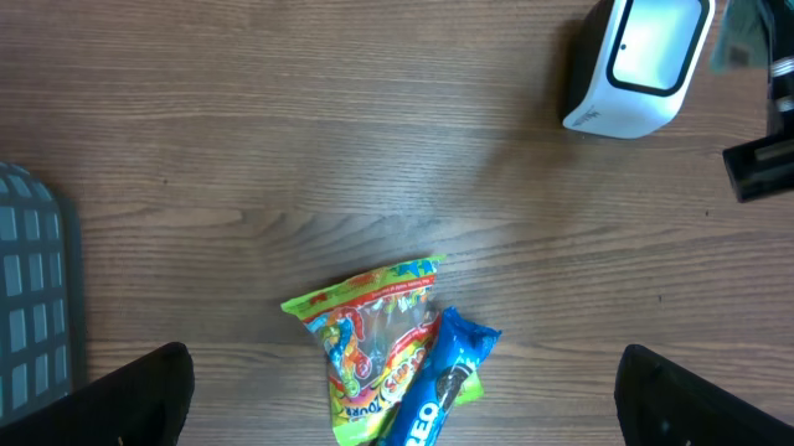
For alignment with the white barcode scanner @ (638, 45), the direction of travel is right.
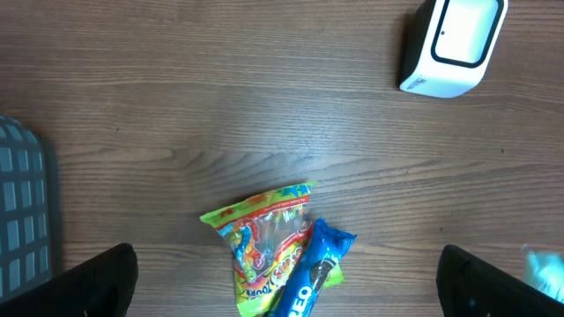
For alignment with the blue Oreo pack @ (331, 241), the direction of travel is right.
